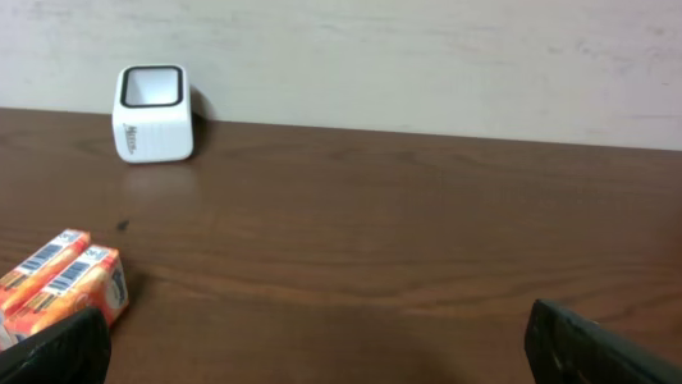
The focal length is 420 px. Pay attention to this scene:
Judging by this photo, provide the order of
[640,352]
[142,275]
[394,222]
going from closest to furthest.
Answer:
1. [640,352]
2. [142,275]
3. [394,222]

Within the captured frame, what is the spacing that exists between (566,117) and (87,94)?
0.698 meters

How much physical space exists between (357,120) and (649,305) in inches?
15.57

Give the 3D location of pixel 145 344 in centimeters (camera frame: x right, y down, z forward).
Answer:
(-13.3, 10.4, 27.2)

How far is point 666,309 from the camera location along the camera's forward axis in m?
0.352

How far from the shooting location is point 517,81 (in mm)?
589

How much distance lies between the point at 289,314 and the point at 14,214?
0.966 ft

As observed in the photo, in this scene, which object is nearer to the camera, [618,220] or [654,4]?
[618,220]

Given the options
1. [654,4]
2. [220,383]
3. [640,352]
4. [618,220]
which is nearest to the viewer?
[640,352]

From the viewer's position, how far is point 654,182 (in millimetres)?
548

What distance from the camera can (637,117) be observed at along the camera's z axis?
62.0cm

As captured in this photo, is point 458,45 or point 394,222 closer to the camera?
point 394,222

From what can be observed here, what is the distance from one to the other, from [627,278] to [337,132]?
37.5cm

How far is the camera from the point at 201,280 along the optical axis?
12.91 inches

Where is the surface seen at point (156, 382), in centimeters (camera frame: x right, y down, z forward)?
(-11.5, 11.9, 25.1)

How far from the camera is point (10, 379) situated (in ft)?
0.204

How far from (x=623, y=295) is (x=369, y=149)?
0.316 metres

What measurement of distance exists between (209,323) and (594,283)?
32.1 centimetres

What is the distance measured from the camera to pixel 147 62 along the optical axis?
0.561 metres

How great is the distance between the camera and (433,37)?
554 millimetres

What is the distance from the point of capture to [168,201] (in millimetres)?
418

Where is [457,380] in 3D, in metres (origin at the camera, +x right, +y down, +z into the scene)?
(0.075, 0.122, 0.275)

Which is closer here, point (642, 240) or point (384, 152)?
point (642, 240)
